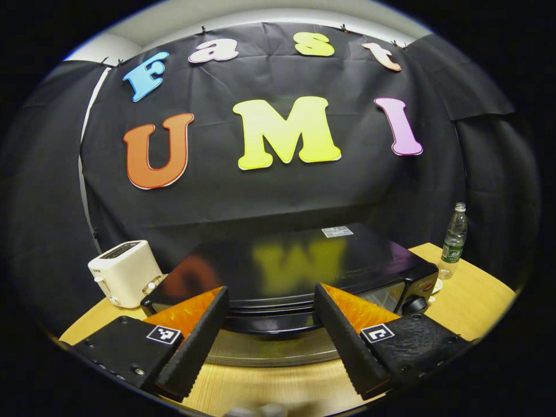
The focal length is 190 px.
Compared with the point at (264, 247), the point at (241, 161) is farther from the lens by 10 inches.
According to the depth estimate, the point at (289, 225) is 21 inches from the camera.
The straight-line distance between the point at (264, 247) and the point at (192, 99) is 24 inches.
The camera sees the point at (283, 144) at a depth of 21 inches.
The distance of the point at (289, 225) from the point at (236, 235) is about 6 inches.
